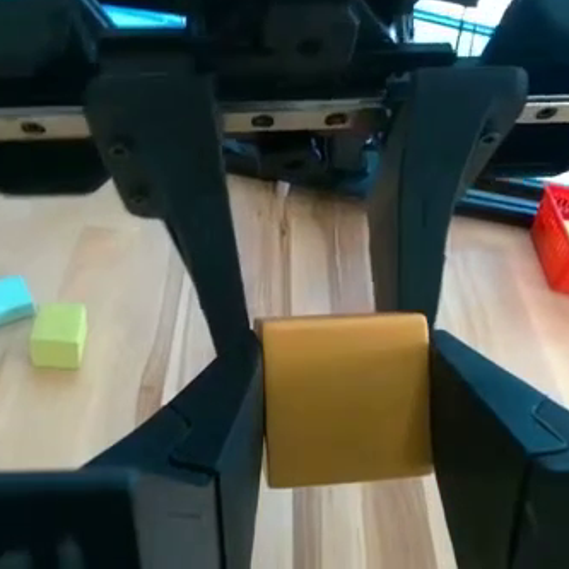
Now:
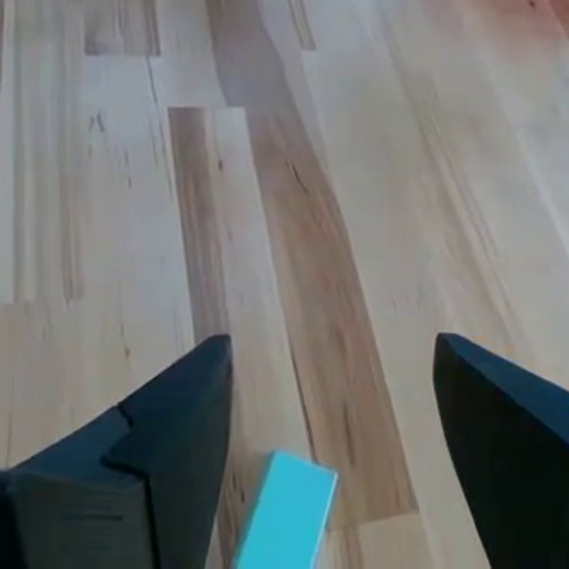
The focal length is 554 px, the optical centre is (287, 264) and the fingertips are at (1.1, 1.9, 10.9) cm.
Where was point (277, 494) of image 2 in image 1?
out of view
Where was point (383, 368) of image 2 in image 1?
out of view
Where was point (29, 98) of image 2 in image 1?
[192, 348]
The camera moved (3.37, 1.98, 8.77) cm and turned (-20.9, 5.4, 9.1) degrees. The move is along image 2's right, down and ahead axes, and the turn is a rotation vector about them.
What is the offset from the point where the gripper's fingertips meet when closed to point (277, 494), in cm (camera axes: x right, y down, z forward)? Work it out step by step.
In image 1: out of view, so can't triangulate
Depth ≈ 22.0 cm
Right of the camera = (x − centre x) × depth / focal length = (277 − 287) × 22.0 / 554 = -0.4 cm
Down from the camera = (y − centre y) × depth / focal length = (494 − 264) × 22.0 / 554 = 9.1 cm
Offset = (right, down, depth) − fingertips = (-0.4, 9.1, 22.0) − (1.1, 1.9, 10.9) = (-1.5, 7.2, 11.1) cm
Between the fingers? no
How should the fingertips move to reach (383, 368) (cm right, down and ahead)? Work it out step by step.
In image 1: out of view, so can't triangulate
Depth ≈ 27.1 cm
Right of the camera = (x − centre x) × depth / focal length = (383 − 287) × 27.1 / 554 = 4.7 cm
Down from the camera = (y − centre y) × depth / focal length = (368 − 264) × 27.1 / 554 = 5.1 cm
Offset = (right, down, depth) − fingertips = (4.7, 5.1, 27.1) − (1.1, 1.9, 10.9) = (3.6, 3.2, 16.2) cm
Between the fingers? no
